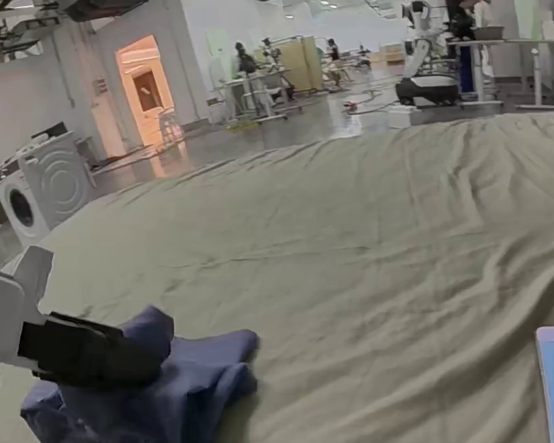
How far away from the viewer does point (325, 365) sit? Approx. 0.332 m
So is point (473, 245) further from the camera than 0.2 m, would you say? Yes
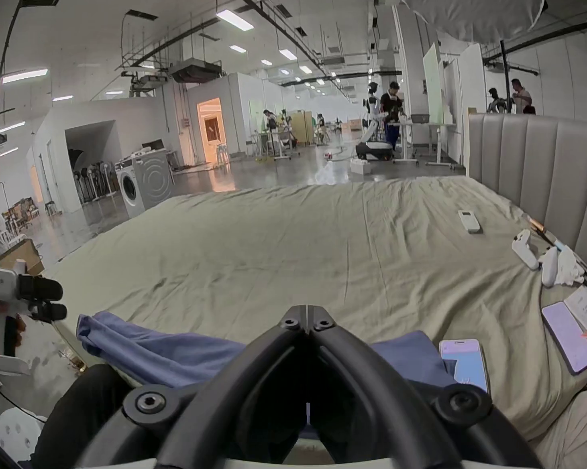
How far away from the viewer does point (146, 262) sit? Approx. 0.650 m
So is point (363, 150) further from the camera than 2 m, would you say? Yes
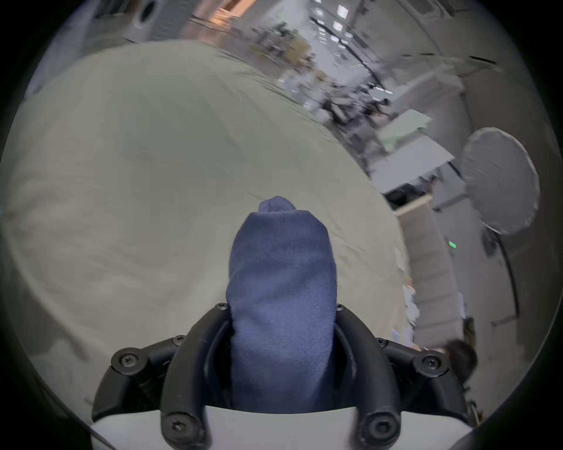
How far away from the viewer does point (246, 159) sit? Approx. 0.310 m
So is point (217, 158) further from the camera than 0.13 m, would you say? Yes
